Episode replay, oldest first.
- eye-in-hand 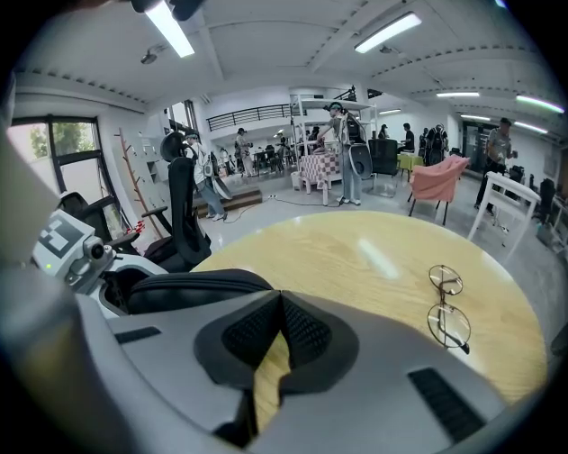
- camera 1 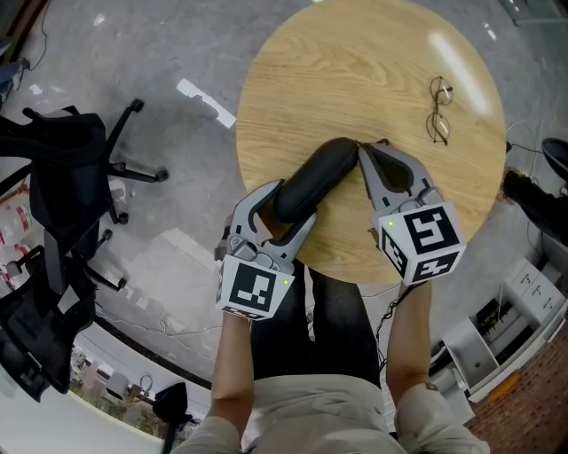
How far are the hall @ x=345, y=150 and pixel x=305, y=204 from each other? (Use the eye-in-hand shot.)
~1.05 metres

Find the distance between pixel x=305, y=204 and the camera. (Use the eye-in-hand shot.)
Depth: 2.28 metres.

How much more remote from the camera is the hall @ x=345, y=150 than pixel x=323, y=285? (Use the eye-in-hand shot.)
It's 1.44 metres deeper.

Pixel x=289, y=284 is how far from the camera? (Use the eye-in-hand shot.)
Somewhere near 0.17 metres.

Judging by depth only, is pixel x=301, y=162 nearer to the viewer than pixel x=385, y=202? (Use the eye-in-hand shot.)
no

